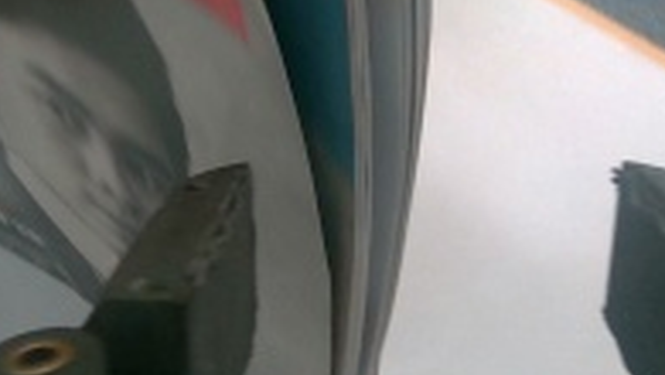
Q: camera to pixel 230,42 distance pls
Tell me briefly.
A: Pixel 230,42 has a depth from the camera of 5.4 in.
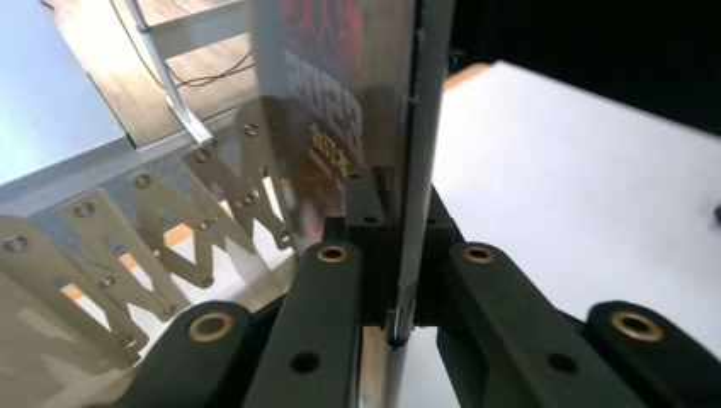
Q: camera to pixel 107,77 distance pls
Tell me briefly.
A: Pixel 107,77 has a depth from the camera of 82.3 in.
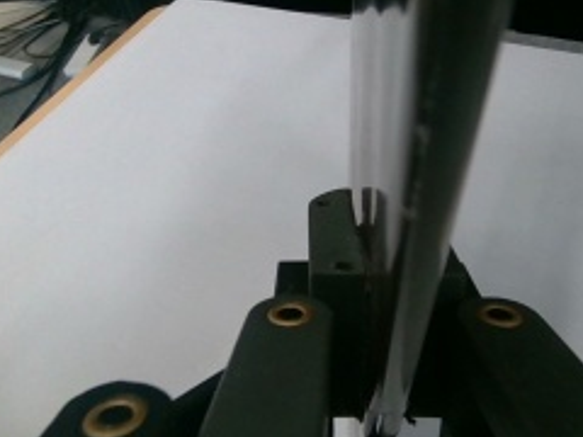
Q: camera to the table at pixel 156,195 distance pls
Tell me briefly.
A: The table at pixel 156,195 has a depth from the camera of 15.6 in.
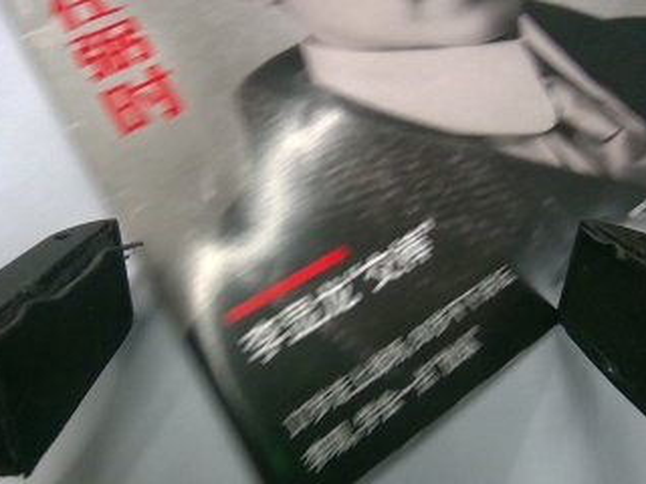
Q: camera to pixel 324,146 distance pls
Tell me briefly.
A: Pixel 324,146 has a depth from the camera of 4.5 in.
